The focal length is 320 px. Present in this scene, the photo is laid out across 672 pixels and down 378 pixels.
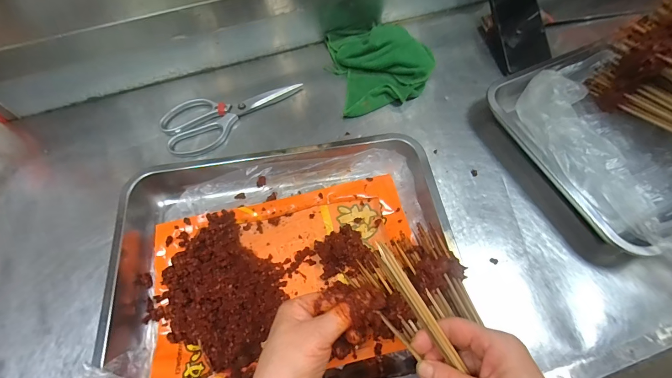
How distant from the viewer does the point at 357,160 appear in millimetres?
452

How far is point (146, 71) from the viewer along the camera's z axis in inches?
21.02

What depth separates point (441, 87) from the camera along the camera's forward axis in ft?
1.760

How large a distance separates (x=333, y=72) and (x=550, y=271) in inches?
17.00

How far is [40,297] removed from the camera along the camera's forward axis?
0.393 meters

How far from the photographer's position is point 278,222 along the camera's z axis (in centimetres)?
43.1

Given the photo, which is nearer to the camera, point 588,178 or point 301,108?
point 588,178

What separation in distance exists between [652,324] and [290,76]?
591mm

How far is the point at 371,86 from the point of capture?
531mm

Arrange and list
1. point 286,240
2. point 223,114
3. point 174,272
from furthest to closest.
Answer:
point 223,114 → point 286,240 → point 174,272

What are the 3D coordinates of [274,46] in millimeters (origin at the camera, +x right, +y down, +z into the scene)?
(-109, -251, 571)

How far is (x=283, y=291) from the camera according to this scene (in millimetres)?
391

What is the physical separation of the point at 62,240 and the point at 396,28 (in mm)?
599

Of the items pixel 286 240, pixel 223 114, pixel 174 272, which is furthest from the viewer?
pixel 223 114

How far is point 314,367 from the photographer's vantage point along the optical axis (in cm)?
23.9

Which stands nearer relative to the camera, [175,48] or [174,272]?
[174,272]

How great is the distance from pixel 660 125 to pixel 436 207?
0.364 meters

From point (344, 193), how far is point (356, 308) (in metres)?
0.198

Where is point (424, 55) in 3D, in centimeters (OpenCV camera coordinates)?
(15.0, -22.5, 54.7)

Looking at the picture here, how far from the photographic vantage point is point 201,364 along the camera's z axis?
1.155 ft

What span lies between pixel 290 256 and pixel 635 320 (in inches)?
15.99

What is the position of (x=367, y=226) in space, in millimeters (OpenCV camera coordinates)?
(42, 49, 426)

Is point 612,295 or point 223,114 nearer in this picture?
point 612,295
